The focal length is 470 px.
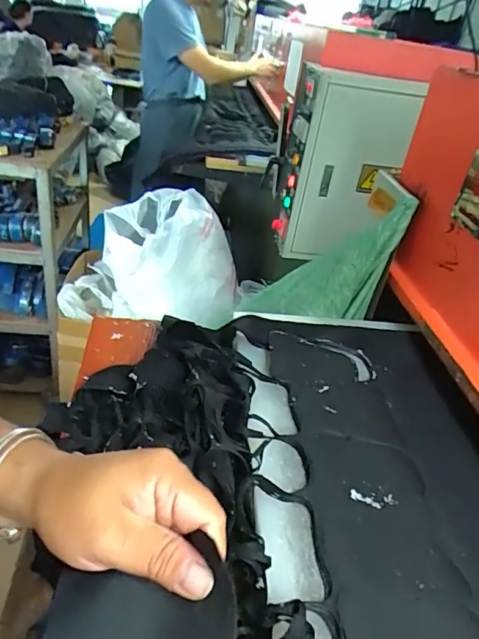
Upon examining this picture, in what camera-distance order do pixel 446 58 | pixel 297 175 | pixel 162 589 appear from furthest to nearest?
pixel 297 175 > pixel 446 58 > pixel 162 589

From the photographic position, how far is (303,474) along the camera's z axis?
529 millimetres

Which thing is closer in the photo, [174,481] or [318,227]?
[174,481]

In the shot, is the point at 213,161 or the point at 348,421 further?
the point at 213,161

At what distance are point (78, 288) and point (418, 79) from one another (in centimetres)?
111.6

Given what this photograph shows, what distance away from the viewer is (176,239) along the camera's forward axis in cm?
131.1

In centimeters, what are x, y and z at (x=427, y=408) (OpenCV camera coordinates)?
(25.6, 12.1, 63.3)

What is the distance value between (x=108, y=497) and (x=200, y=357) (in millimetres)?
392

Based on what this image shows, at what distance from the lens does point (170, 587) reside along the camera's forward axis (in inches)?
9.17

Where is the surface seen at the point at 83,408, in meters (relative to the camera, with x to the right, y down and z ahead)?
(-0.187, 0.107, 0.558)

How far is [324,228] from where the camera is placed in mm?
1283

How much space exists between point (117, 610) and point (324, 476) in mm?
334

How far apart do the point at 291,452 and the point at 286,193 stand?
0.889 m

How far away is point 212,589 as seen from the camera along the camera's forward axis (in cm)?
22.8

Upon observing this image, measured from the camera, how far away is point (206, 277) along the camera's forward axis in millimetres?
1451

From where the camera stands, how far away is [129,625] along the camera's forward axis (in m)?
0.228

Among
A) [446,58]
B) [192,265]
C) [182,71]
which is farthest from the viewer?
[182,71]

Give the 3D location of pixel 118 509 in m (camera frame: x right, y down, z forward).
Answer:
(-0.062, 0.098, 0.241)

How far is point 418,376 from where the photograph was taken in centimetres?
69.6

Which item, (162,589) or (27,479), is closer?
(162,589)

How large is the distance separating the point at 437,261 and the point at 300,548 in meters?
0.501

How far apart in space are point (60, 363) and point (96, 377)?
37.60 inches

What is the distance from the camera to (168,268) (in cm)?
135.5
